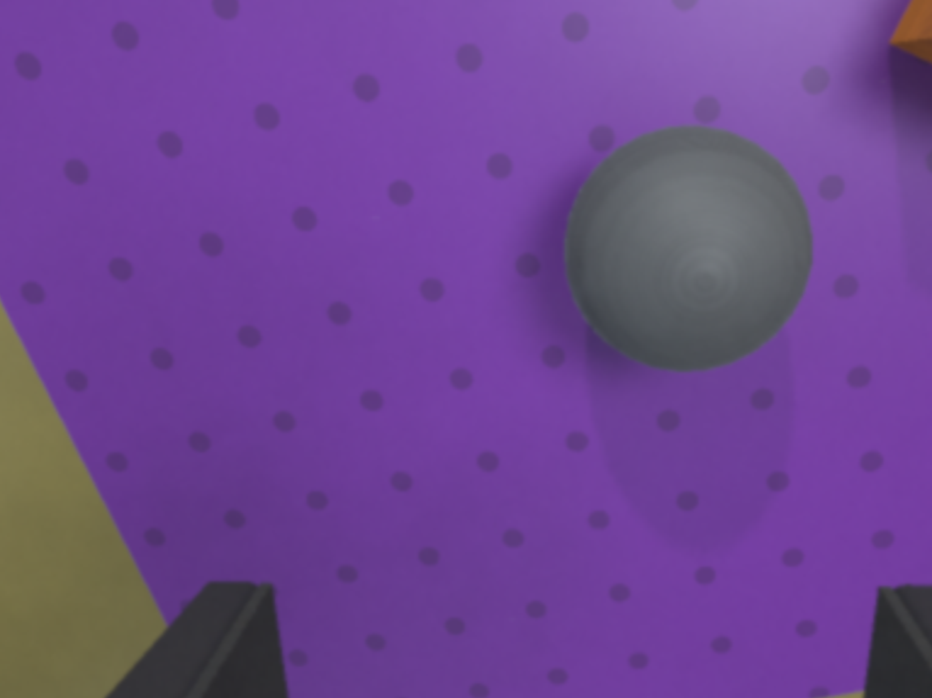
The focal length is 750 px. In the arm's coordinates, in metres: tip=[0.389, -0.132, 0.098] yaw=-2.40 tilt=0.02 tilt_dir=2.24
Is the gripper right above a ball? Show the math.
Ball: at (687, 249)
Spot straight below the gripper: (571, 323)
Error right in the picture ~ 0.027 m
Error up in the picture ~ 0.039 m
Picture right, in the arm's axes = (cos(yaw), sin(yaw)) = (cos(-2.40), sin(-2.40)) = (-0.737, -0.675)
Picture up, in the arm's axes = (-sin(yaw), cos(yaw)) = (0.675, -0.737)
Move = error right * picture right + error up * picture up = 0.027 * (-0.737, -0.675) + 0.039 * (0.675, -0.737) = (0.006, -0.047) m
Target = tip + move = (0.389, -0.132) + (0.006, -0.047) = (0.395, -0.179) m
Length of the move = sqrt(0.006**2 + (-0.047)**2) = 0.047 m
Lined up (within 0.02 m)? 0.047 >= 0.02, so no
